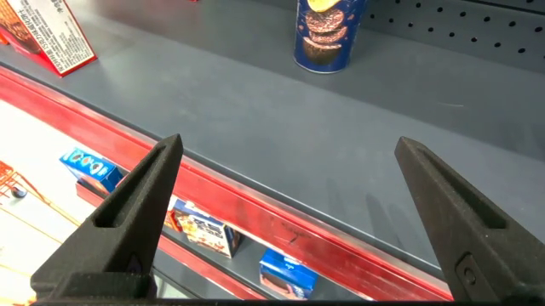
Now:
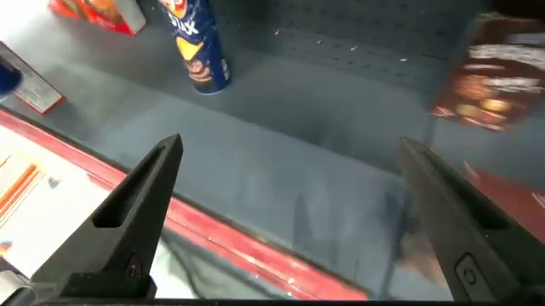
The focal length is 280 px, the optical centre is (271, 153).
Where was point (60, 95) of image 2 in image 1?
[92, 53]
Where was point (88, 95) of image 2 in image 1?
[131, 57]
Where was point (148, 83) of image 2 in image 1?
[219, 50]
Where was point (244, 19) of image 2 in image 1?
out of view
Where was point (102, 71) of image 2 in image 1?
[150, 34]
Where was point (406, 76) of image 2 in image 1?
out of view
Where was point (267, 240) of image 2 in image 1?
hidden
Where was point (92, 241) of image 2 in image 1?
on the gripper
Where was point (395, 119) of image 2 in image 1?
out of view
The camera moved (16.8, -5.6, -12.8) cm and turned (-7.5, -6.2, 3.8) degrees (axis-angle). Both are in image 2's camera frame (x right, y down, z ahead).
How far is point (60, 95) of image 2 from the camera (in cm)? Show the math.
Same point in image 1: (92, 53)
Lens distortion: small
Corrected for the turn = (92, 53) rotated by (7.5, 6.2, -3.8) degrees = (117, 29)
Parallax in y = 29 − 95 = -66 px
Pixels from centre = 29 − 153 = -124 px
Depth = (focal length × move down − pixels from centre × move ahead) / parallax = (280 × (-5.6) − (-124) × (-12.8)) / (-66) = (-1568 − 1587.2) / (-66) = -3155.2 / (-66) = 47.8 cm
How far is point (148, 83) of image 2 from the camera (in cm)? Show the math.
Same point in image 1: (219, 50)
Lens distortion: small
Corrected for the turn = (219, 50) rotated by (7.5, 6.2, -3.8) degrees = (240, 11)
Parallax in x = 240 − 148 = 92 px
Pixels from centre = 240 − 271 = -31 px
Depth = (focal length × move right − pixels from centre × move ahead) / parallax = (280 × 16.8 − (-31) × (-12.8)) / 92 = (4704 − 396.8) / 92 = 4307.2 / 92 = 46.8 cm
